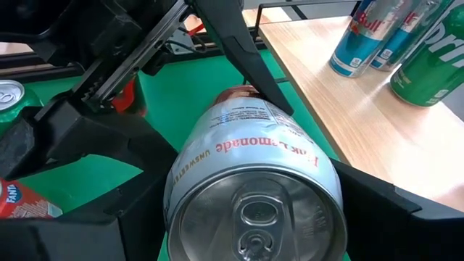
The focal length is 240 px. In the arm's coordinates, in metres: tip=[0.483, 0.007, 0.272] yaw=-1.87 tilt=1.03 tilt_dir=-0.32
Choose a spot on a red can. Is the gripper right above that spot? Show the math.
Red can: at (23, 204)
Where the gripper would land: (253, 167)
Offset right in the picture ≈ -0.221 m
Offset up in the picture ≈ 0.034 m (as if seen from straight overhead; perspective puts the point's pixel below the landing spot)
Picture right, in the arm's axes = (cos(yaw), sin(yaw)) = (cos(-1.87), sin(-1.87)) = (-0.295, -0.956)
Picture up, in the arm's axes = (-sin(yaw), cos(yaw)) = (0.956, -0.295)
Move = offset right * picture right + offset up * picture up = -0.221 * (-0.295, -0.956) + 0.034 * (0.956, -0.295) = (0.098, 0.201) m
Target = tip + move = (0.483, 0.007) + (0.098, 0.201) = (0.581, 0.208) m
Distance to move = sqrt(0.098^2 + 0.201^2) = 0.224 m
Lined up (within 0.02 m)? 0.224 >= 0.02, so no
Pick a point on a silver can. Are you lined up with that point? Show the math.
Silver can: at (254, 192)
Where the gripper would land: (253, 167)
Offset right in the picture ≈ -0.004 m
Offset up in the picture ≈ -0.026 m
Picture right, in the arm's axes = (cos(yaw), sin(yaw)) = (cos(-1.87), sin(-1.87)) = (-0.295, -0.956)
Picture up, in the arm's axes = (-sin(yaw), cos(yaw)) = (0.956, -0.295)
Move = offset right * picture right + offset up * picture up = -0.004 * (-0.295, -0.956) + (-0.026) * (0.956, -0.295) = (-0.024, 0.011) m
Target = tip + move = (0.483, 0.007) + (-0.024, 0.011) = (0.459, 0.018) m
Distance to move = sqrt((-0.024)^2 + 0.011^2) = 0.026 m
Lined up (within 0.02 m)? 0.026 >= 0.02, so no
